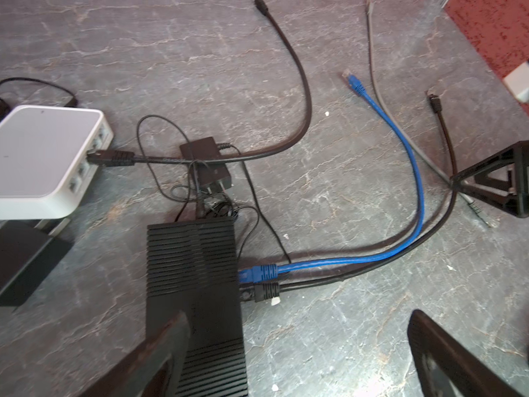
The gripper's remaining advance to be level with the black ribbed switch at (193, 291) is 6.3 cm.
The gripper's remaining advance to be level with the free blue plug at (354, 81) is 32.2 cm.
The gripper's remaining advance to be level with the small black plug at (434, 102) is 35.1 cm.
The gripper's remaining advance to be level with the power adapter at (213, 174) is 14.8 cm.
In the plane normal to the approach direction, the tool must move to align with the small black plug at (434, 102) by 24.3 cm to the right and 5.0 cm up.
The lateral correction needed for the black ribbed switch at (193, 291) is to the left.
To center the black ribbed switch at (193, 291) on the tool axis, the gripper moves 7.8 cm to the left and 5.1 cm down.
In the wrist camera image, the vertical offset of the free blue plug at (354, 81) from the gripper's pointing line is 8.1 cm up.
